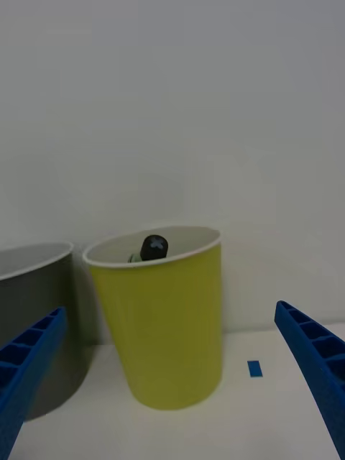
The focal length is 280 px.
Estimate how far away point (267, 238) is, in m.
0.51
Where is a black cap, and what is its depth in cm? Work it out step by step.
Pixel: (152, 246)
Endpoints: (141, 247), (167, 247)
Size in the image = 167 - 141 = 26 px
Physical size: about 3.1 cm
Depth = focal length * physical size / size in the image = 280 * 3.1 / 26 = 33.4 cm
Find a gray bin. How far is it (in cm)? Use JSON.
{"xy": [29, 284], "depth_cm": 37.0}
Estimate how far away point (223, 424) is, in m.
0.36
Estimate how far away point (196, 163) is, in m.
0.48
